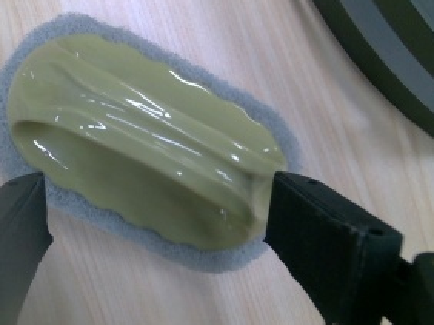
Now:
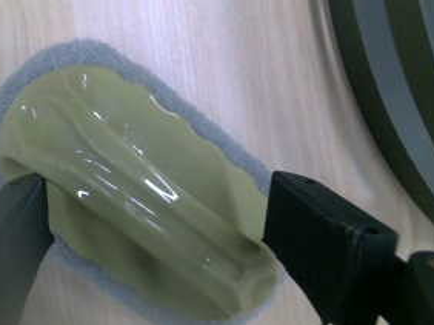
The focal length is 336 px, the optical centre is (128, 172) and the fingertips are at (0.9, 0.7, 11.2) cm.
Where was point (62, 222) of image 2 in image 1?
[77, 179]
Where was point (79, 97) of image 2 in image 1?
[71, 55]
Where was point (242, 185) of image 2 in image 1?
[235, 115]
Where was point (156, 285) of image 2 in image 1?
[178, 219]
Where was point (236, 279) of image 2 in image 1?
[247, 187]
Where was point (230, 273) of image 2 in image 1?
[241, 182]
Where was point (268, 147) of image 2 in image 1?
[256, 86]
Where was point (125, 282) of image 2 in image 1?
[147, 226]
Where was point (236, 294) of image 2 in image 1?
[249, 204]
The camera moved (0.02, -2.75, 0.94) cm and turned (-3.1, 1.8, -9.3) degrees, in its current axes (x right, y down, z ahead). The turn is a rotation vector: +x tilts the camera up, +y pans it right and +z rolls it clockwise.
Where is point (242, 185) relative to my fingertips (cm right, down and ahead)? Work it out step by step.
Match in image 1: (235, 115)
Lens distortion: small
With the camera's turn undone = (235, 115) rotated by (3.1, -1.8, 9.3) degrees = (234, 114)
Parallax in y = 114 − 185 = -71 px
Pixels from centre = 114 − 172 = -58 px
Depth = (focal length × move down − pixels from centre × move ahead) / parallax = (336 × (-2.75) − (-58) × 0.94) / (-71) = (-924 − (-54.52)) / (-71) = -869.48 / (-71) = 12.2 cm
Right of the camera = (x − centre x) × depth / focal length = (242 − 128) × 12.2 / 336 = 4.1 cm
Down from the camera = (y − centre y) × depth / focal length = (185 − 172) × 12.2 / 336 = 0.5 cm
From the fingertips = (right, down, depth) − fingertips = (4.1, 0.5, 12.2) − (0.9, 0.7, 11.2) = (3.2, -0.2, 1.0) cm
Between the fingers? maybe
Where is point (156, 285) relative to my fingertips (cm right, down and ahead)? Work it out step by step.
Match in image 1: (178, 219)
Lens distortion: small
With the camera's turn undone = (178, 219) rotated by (3.1, -1.8, 9.3) degrees = (160, 207)
Parallax in y = 207 − 285 = -78 px
Pixels from centre = 207 − 172 = 35 px
Depth = (focal length × move down − pixels from centre × move ahead) / parallax = (336 × (-2.75) − 35 × 0.94) / (-78) = (-924 − 32.9) / (-78) = -956.9 / (-78) = 12.3 cm
Right of the camera = (x − centre x) × depth / focal length = (156 − 128) × 12.3 / 336 = 1.0 cm
Down from the camera = (y − centre y) × depth / focal length = (285 − 172) × 12.3 / 336 = 4.1 cm
From the fingertips = (right, down, depth) − fingertips = (1.0, 4.1, 12.3) − (0.9, 0.7, 11.2) = (0.1, 3.4, 1.1) cm
Between the fingers? no
